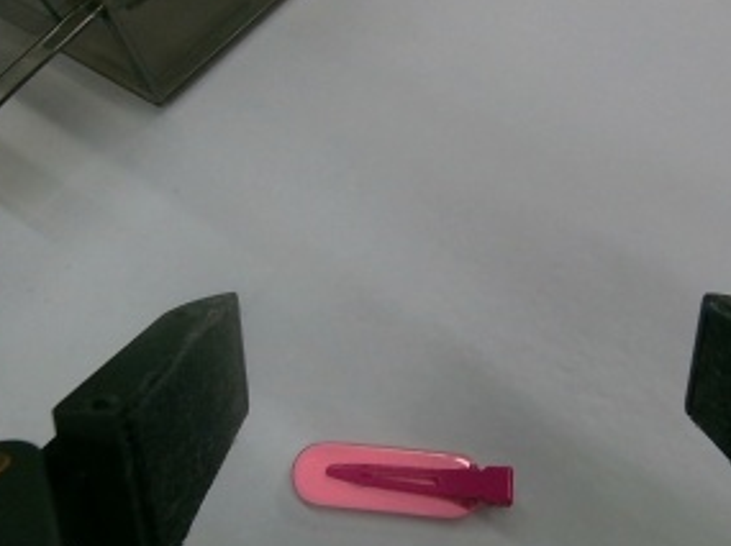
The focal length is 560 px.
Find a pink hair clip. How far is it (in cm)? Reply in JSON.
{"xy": [380, 478], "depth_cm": 13.8}
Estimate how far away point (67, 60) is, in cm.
19.6
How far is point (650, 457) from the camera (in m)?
0.14
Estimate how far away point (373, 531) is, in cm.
13.5
